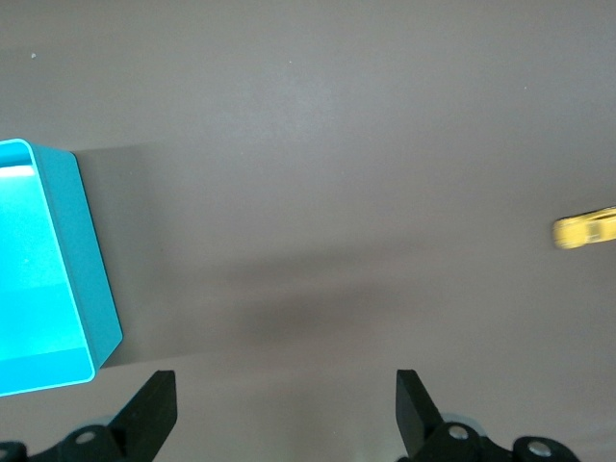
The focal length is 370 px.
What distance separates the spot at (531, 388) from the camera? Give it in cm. 63 cm
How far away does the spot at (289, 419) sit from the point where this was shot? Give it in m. 0.63 m
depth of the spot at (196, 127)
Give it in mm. 535 mm
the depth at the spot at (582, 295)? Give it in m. 0.60 m
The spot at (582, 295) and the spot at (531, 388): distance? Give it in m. 0.18 m
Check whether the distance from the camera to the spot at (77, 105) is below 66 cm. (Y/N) Y
